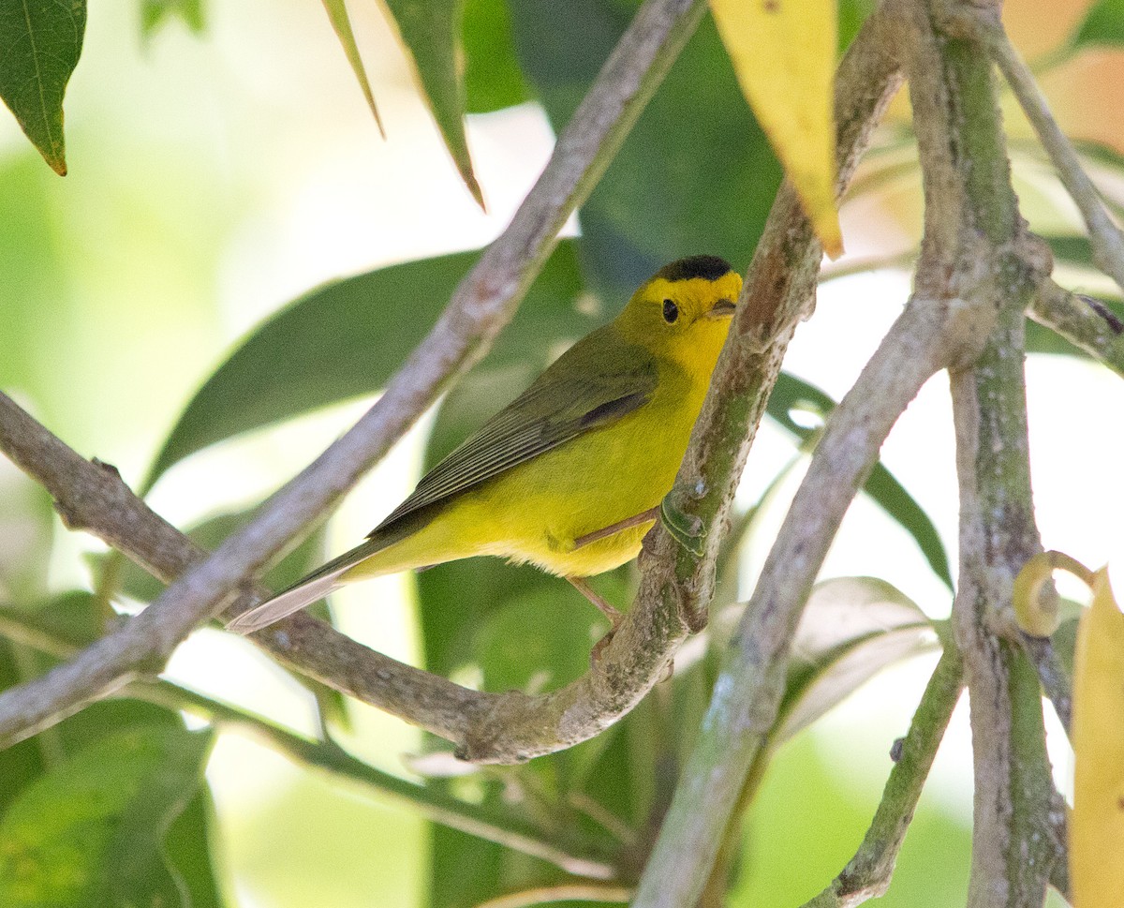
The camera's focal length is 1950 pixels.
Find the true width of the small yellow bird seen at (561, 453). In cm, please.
4 centimetres or so.

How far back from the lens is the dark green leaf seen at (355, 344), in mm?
It's roughly 328 millimetres from the lens.

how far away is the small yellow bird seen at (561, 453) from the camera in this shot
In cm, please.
35 centimetres, roughly.

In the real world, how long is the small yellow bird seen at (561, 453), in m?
About 0.11 metres.

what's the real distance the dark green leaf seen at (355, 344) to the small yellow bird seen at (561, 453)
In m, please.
I get 0.05 metres.

